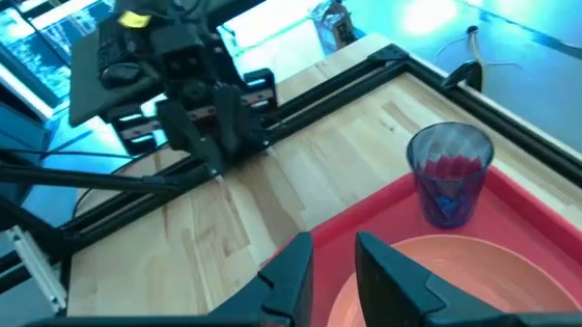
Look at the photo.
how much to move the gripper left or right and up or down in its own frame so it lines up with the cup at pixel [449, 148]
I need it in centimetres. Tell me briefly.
It's 16.3 cm to the right and 4.3 cm down.
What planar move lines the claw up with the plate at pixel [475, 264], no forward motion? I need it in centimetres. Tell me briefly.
18.5 cm to the right and 16.1 cm down, roughly.
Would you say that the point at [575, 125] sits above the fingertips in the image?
Yes.
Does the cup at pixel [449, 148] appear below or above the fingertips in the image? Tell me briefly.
In the image, the cup at pixel [449, 148] is above the fingertips.
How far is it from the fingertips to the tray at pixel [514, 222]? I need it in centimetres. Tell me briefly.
About 39.5 cm straight-line.
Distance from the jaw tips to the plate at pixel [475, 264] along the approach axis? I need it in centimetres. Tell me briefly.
Around 23.3 cm forward.
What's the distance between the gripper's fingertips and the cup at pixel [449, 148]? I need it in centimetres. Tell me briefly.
Roughly 34.4 cm.
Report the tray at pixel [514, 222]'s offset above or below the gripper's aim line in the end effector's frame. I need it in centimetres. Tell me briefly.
You'd move 13.1 cm down.
